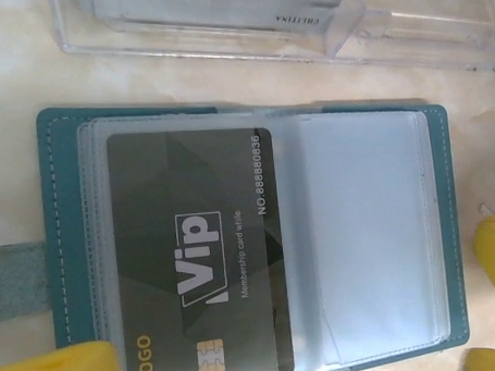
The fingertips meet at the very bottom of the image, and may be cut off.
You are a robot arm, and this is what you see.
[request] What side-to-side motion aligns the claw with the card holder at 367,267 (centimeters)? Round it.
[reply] Right 3 centimeters.
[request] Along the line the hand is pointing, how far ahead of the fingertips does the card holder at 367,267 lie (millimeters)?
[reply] Around 69 millimeters.
